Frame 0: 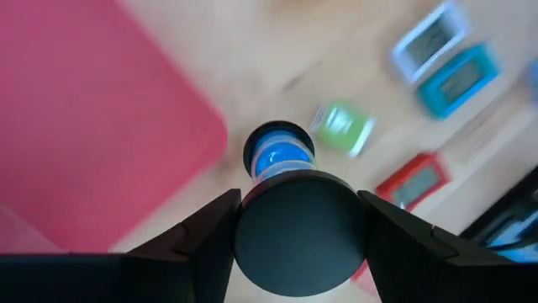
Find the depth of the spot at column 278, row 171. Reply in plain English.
I'd say 10.5cm.
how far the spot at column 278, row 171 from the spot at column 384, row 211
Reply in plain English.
About 4.0cm apart.
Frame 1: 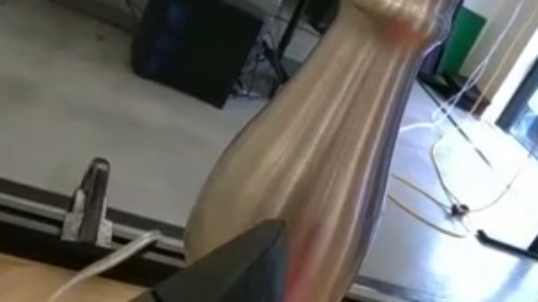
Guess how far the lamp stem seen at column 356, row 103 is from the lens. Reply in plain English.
Maybe 16.2cm.
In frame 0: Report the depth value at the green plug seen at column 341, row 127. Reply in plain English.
Its depth is about 20.7cm.
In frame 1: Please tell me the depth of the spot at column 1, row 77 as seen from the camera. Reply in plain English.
Roughly 221.9cm.
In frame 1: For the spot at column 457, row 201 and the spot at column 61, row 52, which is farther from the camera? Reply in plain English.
My answer is the spot at column 457, row 201.
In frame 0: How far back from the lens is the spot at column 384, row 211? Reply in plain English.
Somewhere near 8.4cm.
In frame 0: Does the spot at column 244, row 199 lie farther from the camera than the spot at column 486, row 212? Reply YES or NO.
NO.
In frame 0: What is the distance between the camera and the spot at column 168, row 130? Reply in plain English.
22.0cm from the camera.
